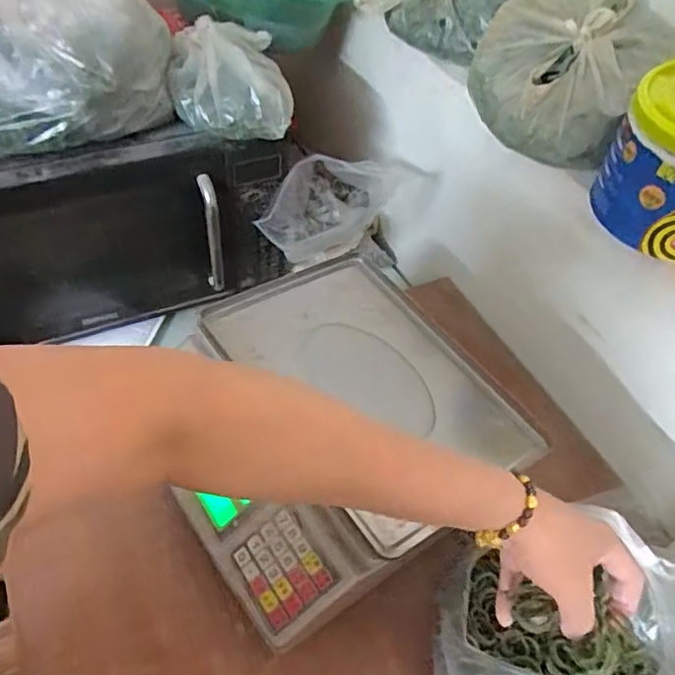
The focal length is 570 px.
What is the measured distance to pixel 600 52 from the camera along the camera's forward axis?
0.551 meters

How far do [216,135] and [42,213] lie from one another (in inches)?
7.71

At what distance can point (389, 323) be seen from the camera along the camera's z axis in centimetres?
58.3

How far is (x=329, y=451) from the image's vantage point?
29.2 cm

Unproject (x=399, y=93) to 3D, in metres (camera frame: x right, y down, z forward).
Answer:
(0.080, -0.325, 0.790)

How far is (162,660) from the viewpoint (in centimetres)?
47.0

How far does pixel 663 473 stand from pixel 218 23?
26.61 inches

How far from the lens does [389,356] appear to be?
572mm

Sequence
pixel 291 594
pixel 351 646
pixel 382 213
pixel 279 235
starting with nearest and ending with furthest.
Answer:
1. pixel 291 594
2. pixel 351 646
3. pixel 279 235
4. pixel 382 213

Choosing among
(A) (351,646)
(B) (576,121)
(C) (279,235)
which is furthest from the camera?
(C) (279,235)

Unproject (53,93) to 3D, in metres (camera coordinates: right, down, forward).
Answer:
(-0.259, -0.222, 0.513)

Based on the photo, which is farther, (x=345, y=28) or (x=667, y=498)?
(x=345, y=28)

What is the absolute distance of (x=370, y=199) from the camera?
85.4 centimetres

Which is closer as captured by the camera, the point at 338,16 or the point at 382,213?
the point at 338,16

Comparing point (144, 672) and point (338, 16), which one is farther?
point (338, 16)

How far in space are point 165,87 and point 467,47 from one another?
34.7 cm

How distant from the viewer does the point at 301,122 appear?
86.5 cm

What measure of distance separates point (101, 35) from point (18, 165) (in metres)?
0.149

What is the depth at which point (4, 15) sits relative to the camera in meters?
0.506

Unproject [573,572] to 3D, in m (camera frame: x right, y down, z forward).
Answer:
(0.147, 0.147, 0.361)

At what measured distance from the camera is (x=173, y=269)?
0.710 m

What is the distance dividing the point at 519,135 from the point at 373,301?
0.204 m

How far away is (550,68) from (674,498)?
16.68 inches
